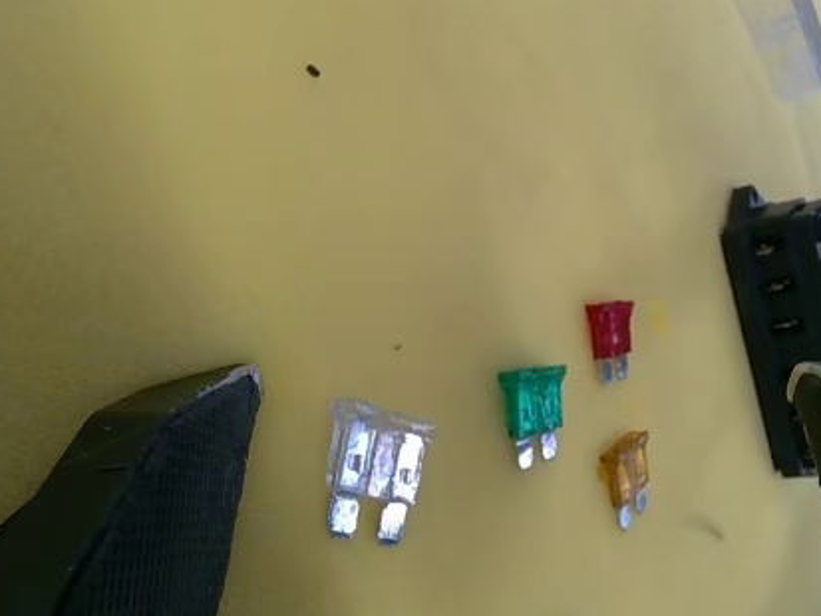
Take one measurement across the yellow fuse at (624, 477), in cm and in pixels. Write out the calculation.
True size ≈ 2.1 cm
Endpoints: (622, 436), (627, 528)
Size in pixels = √((627 - 622)² + (528 - 436)²) = 92 px
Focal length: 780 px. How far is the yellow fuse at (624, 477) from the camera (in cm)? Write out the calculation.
Depth = focal length × true size / size in pixels = 780 × 2.1 / 92 = 17.8 cm
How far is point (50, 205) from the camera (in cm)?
8.4
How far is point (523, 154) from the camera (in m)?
0.17
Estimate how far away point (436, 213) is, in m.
0.14
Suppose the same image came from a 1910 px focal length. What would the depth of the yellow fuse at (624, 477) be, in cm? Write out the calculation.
Depth = focal length × true size / size in pixels = 1910 × 2.1 / 92 = 43.6 cm
